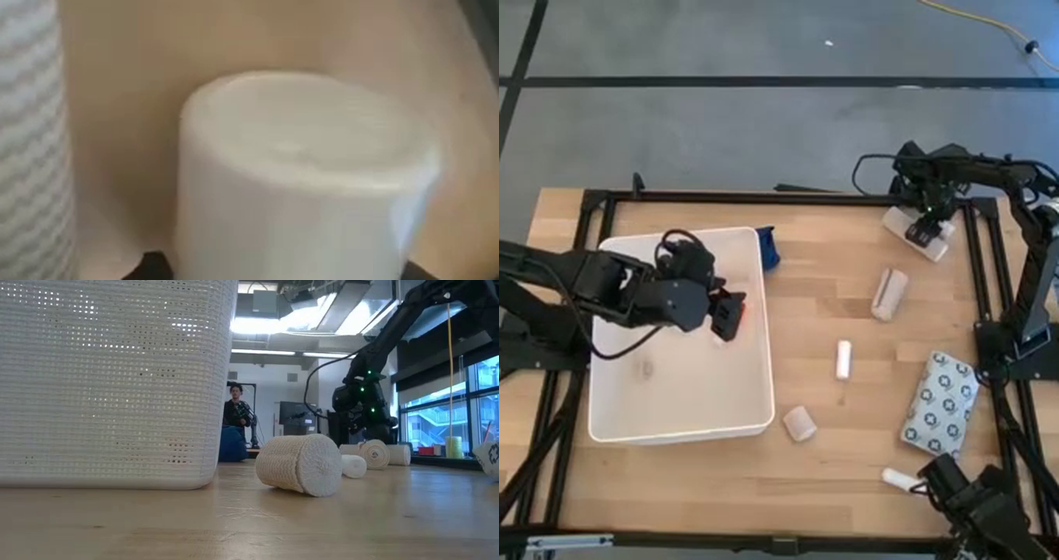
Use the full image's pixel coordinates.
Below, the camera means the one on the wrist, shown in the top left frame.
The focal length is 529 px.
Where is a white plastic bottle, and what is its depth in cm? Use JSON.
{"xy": [290, 259], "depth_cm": 7.4}
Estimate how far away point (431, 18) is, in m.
0.095
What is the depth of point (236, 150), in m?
0.072
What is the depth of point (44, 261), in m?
0.069
